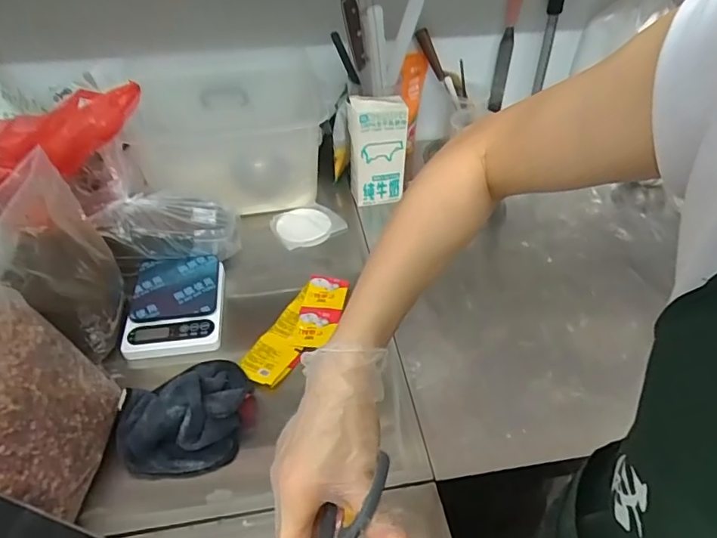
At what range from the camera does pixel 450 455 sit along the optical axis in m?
0.61

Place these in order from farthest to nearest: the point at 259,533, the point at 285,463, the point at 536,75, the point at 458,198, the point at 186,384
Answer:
the point at 536,75, the point at 186,384, the point at 259,533, the point at 458,198, the point at 285,463

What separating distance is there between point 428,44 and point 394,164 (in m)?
0.27

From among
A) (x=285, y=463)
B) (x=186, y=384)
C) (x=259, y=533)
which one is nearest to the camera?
(x=285, y=463)

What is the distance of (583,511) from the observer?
1.339 feet

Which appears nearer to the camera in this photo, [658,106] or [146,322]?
[658,106]

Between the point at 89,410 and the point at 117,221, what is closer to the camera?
the point at 89,410

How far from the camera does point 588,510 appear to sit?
40.4 cm

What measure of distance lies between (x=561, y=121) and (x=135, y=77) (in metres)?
0.92

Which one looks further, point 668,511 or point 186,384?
point 186,384

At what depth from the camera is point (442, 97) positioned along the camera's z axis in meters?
1.12

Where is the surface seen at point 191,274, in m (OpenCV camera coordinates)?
(-0.266, 0.009, 0.810)

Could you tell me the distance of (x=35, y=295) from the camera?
0.60 metres

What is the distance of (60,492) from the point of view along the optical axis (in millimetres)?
520

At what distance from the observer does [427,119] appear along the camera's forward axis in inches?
44.53

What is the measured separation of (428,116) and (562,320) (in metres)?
0.57

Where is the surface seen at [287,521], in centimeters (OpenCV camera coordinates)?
(-4.4, 15.8, 31.7)

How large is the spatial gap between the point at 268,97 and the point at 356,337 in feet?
2.71

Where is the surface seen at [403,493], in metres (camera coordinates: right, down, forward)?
(0.051, 0.254, 0.577)

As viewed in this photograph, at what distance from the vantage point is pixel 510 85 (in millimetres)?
1137

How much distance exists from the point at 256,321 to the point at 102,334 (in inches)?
18.76

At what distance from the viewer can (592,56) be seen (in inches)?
42.79

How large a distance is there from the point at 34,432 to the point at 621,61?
0.58m
